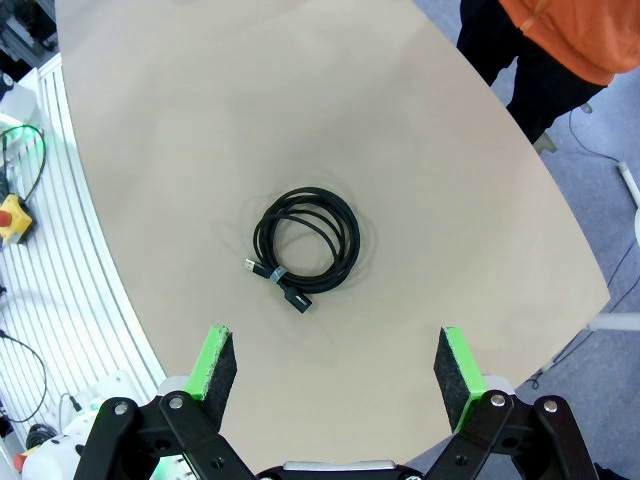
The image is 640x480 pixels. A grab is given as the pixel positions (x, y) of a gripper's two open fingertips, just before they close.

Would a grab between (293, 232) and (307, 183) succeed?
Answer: Yes

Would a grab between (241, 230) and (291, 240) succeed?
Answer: Yes

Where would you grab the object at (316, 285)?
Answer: [[311, 242], [362, 221]]

